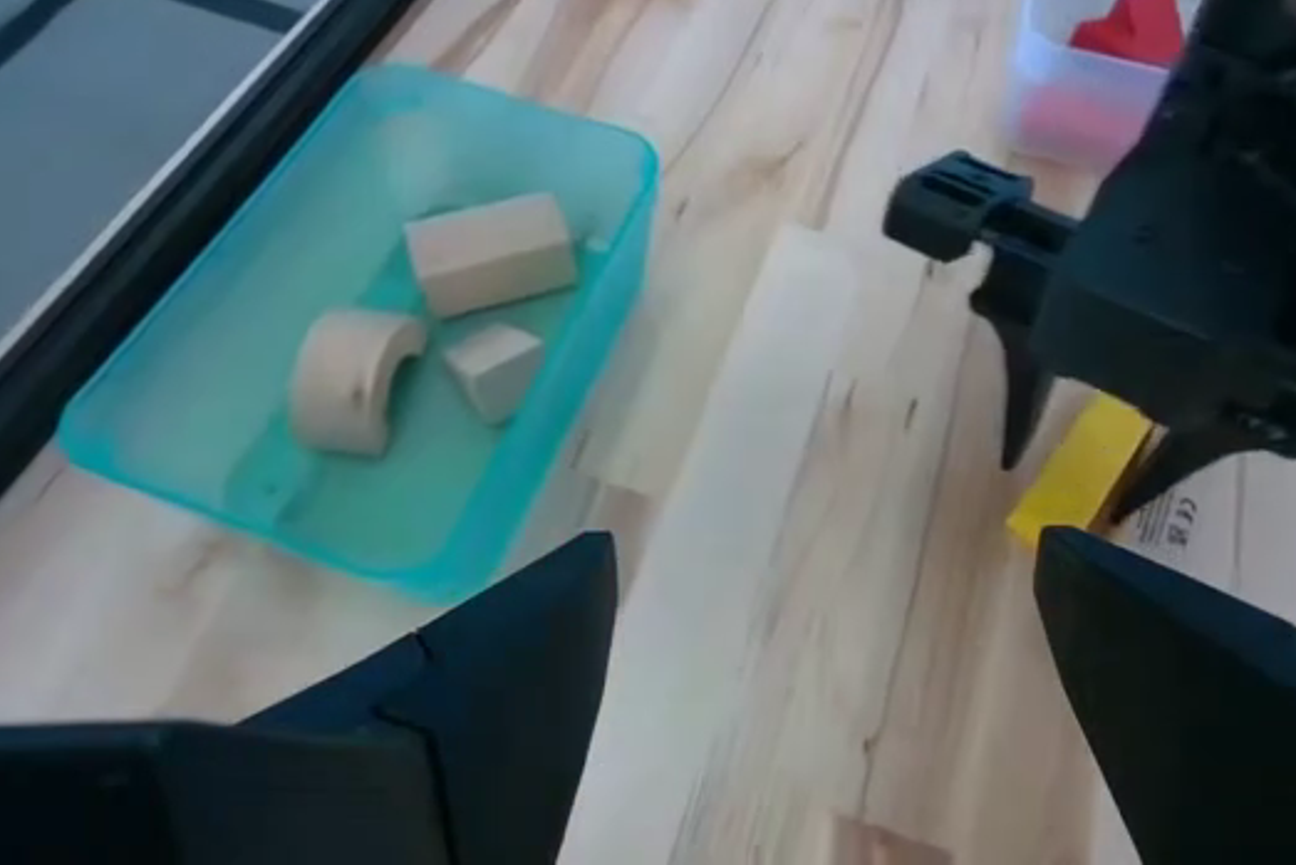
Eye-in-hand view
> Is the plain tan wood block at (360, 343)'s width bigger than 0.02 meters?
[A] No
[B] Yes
B
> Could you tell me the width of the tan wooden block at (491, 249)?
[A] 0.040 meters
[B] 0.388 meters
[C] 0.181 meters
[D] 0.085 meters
A
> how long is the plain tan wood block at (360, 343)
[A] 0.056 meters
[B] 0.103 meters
A
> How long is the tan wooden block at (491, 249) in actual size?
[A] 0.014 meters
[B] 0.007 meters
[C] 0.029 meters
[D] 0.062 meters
D
